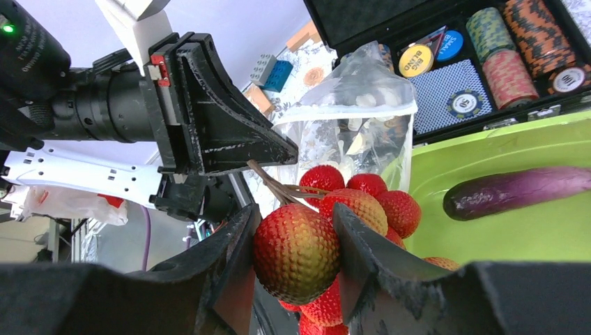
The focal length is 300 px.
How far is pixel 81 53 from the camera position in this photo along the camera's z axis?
22.33 inches

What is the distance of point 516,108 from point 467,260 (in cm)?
18.1

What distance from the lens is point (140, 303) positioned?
0.041 metres

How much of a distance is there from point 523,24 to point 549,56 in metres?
0.060

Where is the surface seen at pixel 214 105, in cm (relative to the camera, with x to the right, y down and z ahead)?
(-6.2, -4.8, 22.3)

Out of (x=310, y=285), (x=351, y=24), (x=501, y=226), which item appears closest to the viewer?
(x=310, y=285)

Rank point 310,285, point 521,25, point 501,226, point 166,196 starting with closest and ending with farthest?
point 310,285 → point 501,226 → point 521,25 → point 166,196

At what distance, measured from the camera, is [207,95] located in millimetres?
218

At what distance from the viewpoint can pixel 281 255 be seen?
11.0cm

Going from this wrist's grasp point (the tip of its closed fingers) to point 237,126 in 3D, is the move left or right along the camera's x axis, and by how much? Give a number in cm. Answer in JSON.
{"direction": "left", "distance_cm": 4.7}

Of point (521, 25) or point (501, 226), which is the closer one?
point (501, 226)

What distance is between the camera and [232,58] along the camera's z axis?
0.709m

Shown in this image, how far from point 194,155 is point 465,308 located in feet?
0.746

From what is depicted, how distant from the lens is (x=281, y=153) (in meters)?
0.254

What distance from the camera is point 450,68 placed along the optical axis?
40.7cm

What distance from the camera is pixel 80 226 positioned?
0.886 m

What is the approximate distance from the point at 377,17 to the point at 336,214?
45.7 cm

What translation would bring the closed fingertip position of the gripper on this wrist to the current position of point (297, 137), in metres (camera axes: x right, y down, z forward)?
(0.000, -0.048, 0.114)

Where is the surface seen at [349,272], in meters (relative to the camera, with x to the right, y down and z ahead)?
(0.015, 0.031, 0.091)

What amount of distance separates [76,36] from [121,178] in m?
0.312

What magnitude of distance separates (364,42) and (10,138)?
45.9 centimetres

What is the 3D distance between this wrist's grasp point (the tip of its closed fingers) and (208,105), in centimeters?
11.8

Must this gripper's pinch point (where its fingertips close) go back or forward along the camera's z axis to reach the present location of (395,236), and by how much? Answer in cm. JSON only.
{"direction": "forward", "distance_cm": 3.9}

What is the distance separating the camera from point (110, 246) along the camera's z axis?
761 millimetres

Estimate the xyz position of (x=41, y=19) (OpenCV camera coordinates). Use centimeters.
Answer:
(-43.8, -25.9, 50.9)

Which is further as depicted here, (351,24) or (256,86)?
(256,86)

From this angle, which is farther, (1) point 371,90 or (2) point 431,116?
(2) point 431,116
